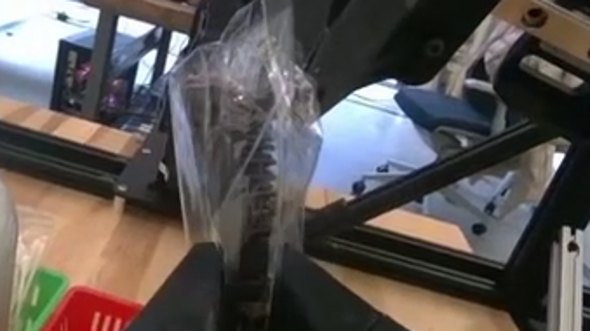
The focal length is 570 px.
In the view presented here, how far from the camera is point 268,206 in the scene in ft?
0.311

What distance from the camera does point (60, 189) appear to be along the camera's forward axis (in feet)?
1.821

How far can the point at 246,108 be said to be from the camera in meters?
0.102

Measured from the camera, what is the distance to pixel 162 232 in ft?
1.781

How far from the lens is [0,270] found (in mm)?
118

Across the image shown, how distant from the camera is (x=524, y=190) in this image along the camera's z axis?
3.079m

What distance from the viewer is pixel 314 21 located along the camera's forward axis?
0.125 m

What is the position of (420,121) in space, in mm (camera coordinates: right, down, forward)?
(595, -217, 2904)

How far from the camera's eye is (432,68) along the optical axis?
167 mm

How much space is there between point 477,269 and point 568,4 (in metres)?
0.513

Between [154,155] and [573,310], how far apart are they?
1.423 ft

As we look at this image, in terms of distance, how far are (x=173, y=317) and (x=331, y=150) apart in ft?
10.822

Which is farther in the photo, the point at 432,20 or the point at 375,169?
the point at 375,169

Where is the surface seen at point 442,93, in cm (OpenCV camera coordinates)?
(77.9, -39.0, 323.2)

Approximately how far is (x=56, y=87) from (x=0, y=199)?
8.304 ft

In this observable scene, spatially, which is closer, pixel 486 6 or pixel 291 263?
pixel 291 263

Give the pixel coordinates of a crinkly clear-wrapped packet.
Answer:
(241, 140)

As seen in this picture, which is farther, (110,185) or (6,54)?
(6,54)
